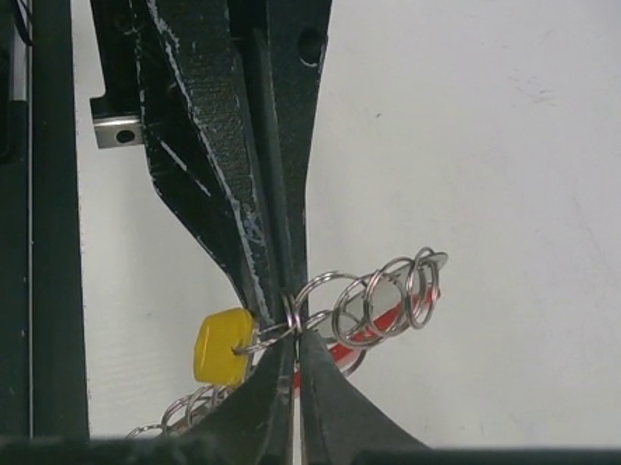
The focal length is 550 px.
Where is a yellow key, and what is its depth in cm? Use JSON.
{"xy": [236, 325], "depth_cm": 15.9}
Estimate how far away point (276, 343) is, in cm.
13.4
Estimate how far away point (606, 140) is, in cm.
56.8
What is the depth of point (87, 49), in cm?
48.9
